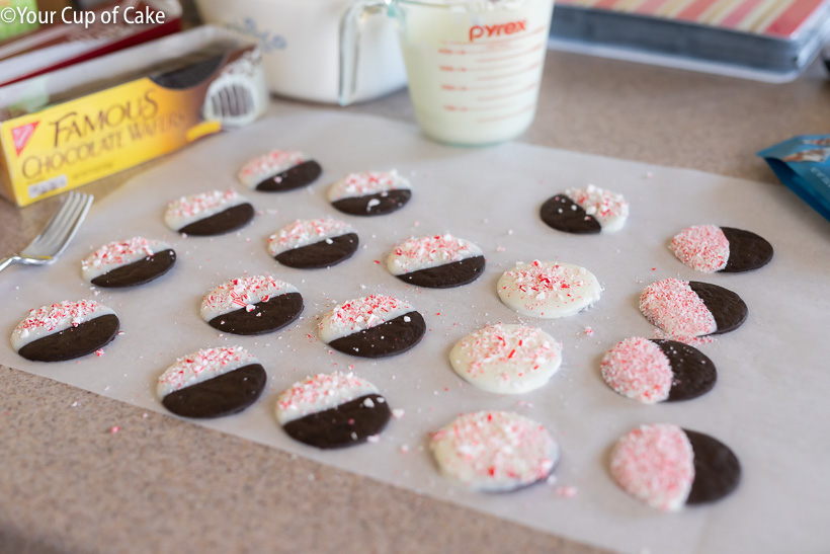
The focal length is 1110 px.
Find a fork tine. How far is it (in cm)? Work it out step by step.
Position in the image: (73, 225)
Edges: (54, 255), (90, 195)
Span in pixels = √((90 - 54)² + (255 - 195)²) = 70 px
True span ≈ 4.5 cm
Depth = focal length · true span / span in pixels = 1110 · 4.5 / 70 = 71.4 cm
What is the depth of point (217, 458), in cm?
56.3
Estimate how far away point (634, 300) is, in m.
0.648
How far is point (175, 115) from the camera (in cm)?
79.1
